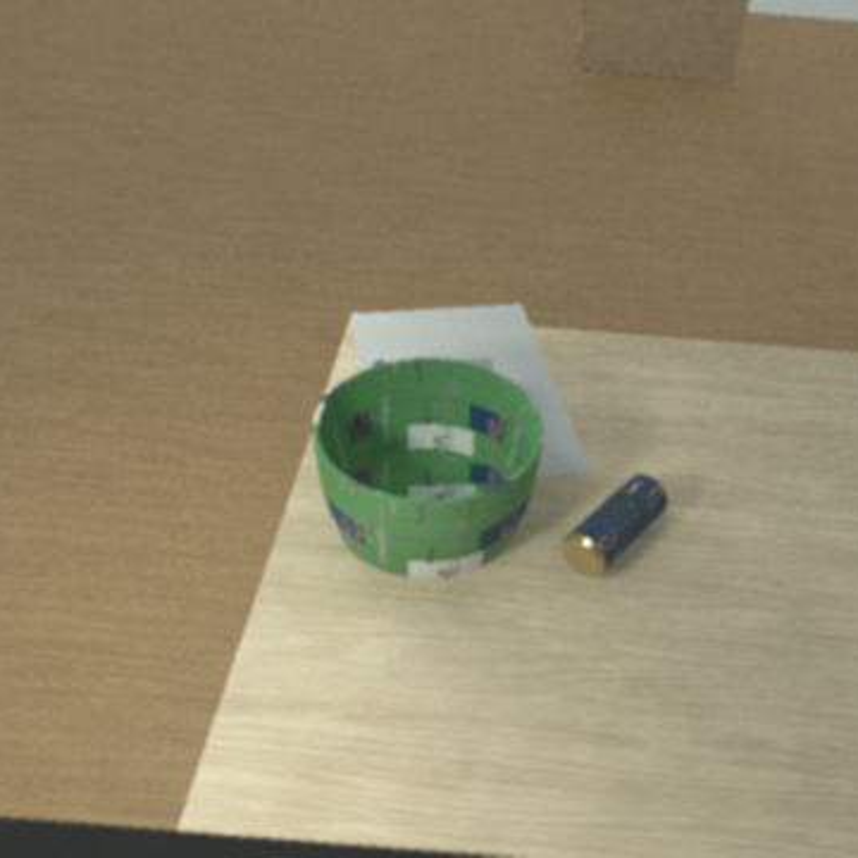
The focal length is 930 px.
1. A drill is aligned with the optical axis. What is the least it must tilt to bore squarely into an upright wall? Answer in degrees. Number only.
39
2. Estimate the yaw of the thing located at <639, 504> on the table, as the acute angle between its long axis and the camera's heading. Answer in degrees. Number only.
42
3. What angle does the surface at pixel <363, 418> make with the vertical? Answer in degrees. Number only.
6
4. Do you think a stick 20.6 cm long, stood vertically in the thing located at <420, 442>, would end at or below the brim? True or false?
False.
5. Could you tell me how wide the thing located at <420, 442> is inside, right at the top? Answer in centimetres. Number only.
22.6
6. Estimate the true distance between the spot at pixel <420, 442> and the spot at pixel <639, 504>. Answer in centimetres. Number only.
27.7
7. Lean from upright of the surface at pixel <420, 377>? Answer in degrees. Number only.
2
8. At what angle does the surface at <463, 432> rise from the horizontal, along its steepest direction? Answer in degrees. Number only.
79
